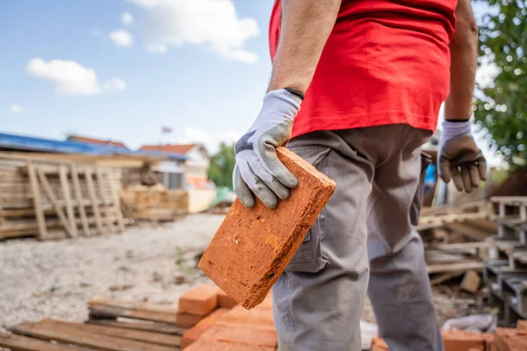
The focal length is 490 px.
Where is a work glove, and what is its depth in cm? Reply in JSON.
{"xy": [263, 151], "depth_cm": 76.5}
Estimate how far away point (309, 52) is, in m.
0.795
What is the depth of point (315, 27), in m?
0.797
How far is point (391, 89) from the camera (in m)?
0.857
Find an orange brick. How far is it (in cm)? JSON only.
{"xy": [265, 235], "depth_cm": 77.2}
